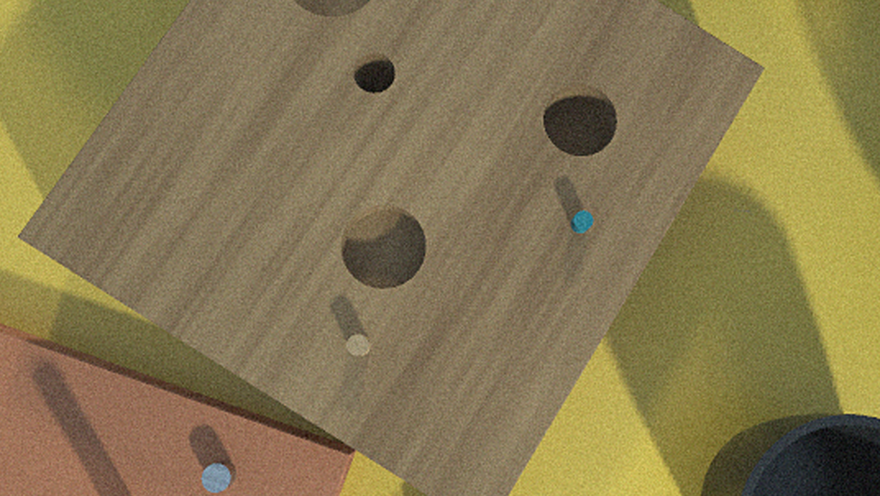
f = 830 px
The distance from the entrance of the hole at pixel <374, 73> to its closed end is 20mm.
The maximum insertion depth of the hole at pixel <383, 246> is 8mm.
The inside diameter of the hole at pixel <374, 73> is 11mm.
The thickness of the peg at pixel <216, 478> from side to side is 7mm.
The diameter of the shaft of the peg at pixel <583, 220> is 5mm.
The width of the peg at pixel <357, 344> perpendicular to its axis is 5mm.
